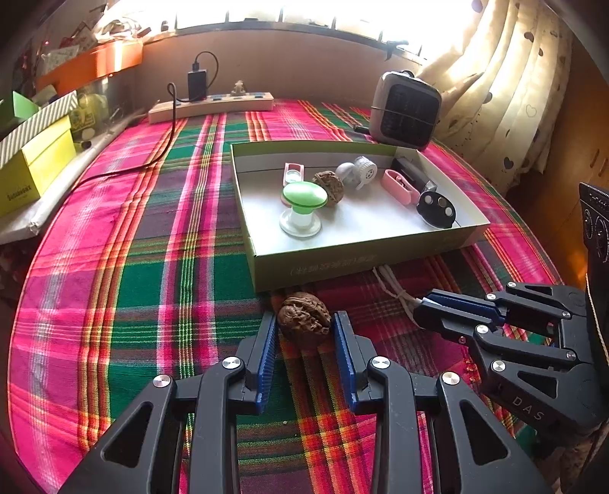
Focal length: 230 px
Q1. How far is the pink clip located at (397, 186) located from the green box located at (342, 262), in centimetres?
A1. 14.0 centimetres.

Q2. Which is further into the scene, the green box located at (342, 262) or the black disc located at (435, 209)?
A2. The black disc.

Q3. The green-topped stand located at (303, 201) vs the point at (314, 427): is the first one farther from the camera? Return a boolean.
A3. True

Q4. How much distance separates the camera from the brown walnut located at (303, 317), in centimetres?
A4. 10.8 centimetres.

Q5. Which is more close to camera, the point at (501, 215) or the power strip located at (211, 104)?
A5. The point at (501, 215).

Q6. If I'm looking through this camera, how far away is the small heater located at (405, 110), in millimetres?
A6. 298 millimetres.

